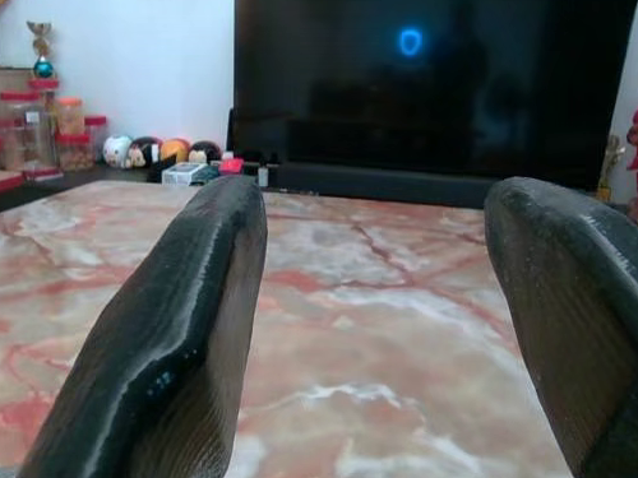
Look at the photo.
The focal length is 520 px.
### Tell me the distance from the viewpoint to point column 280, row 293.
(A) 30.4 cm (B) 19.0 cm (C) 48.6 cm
C

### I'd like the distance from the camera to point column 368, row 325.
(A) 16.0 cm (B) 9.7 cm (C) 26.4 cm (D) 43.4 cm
D

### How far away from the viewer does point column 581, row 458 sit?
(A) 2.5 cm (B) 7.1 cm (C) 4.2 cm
B

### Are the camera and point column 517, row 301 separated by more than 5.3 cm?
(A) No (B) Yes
B

